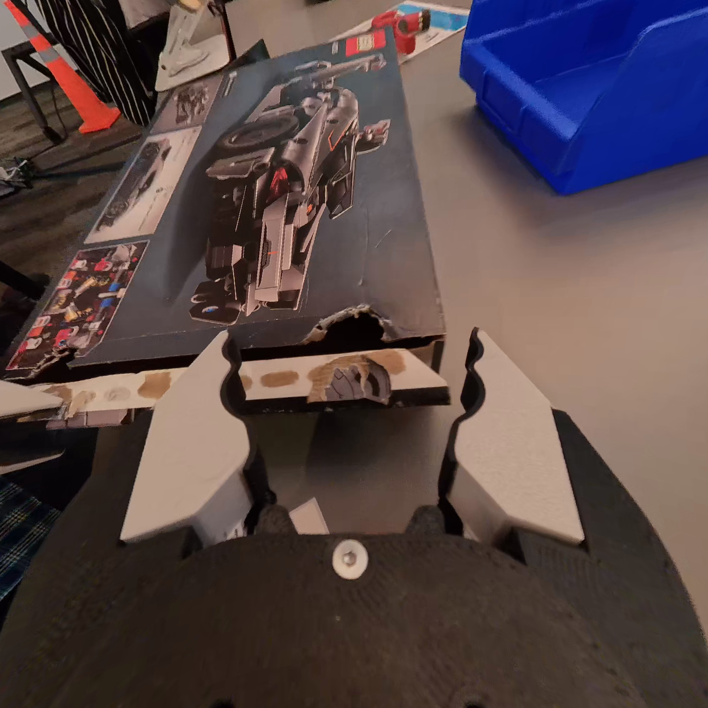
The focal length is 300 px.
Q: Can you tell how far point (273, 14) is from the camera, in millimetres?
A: 713 millimetres.
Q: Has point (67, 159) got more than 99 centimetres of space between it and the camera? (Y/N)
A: Y.
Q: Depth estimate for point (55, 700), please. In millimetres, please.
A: 38 millimetres.
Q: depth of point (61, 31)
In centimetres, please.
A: 125.6 centimetres.
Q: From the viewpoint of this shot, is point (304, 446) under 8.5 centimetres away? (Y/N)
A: N.
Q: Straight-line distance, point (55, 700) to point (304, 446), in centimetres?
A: 15.4 centimetres.
